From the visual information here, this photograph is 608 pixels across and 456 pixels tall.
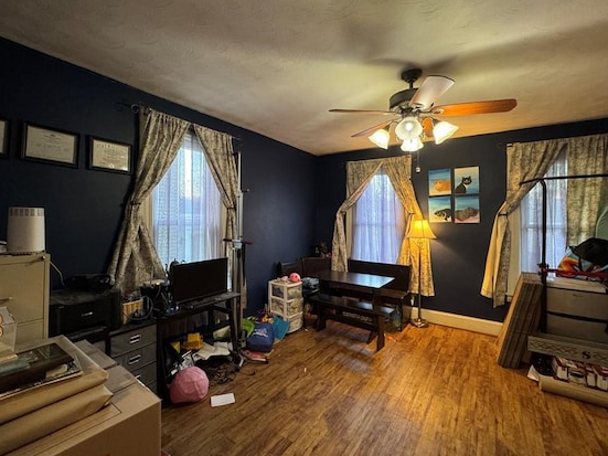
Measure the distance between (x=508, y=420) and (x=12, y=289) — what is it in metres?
3.18

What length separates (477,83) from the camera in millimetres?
2397

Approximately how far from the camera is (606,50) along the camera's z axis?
196 centimetres

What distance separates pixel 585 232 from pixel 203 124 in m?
4.34

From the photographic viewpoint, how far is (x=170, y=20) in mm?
1576

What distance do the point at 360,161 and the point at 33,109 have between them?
3.95 m

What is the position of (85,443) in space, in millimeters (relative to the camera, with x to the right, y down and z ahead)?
(-498, 488, 646)

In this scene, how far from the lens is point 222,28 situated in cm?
165

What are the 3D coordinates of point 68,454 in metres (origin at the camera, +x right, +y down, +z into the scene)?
(-0.52, 0.50, 0.62)

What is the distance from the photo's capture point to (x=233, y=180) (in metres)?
3.29

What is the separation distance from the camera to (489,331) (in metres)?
3.90

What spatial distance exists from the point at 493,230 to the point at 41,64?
15.9ft

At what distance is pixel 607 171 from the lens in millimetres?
3212

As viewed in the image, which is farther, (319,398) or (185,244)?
(185,244)

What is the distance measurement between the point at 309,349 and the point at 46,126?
3108mm

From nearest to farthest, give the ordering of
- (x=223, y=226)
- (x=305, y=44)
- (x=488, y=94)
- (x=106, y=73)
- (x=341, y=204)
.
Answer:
(x=305, y=44), (x=106, y=73), (x=488, y=94), (x=223, y=226), (x=341, y=204)

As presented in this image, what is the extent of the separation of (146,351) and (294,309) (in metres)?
1.92

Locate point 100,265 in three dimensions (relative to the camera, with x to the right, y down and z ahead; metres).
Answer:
(-1.66, 0.30, 2.27)

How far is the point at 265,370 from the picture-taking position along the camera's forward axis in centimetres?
279

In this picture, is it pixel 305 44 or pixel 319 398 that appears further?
pixel 319 398

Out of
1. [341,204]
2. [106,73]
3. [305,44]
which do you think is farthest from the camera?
[341,204]

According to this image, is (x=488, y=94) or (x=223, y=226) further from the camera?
(x=223, y=226)

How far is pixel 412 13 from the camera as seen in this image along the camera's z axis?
1.57 meters
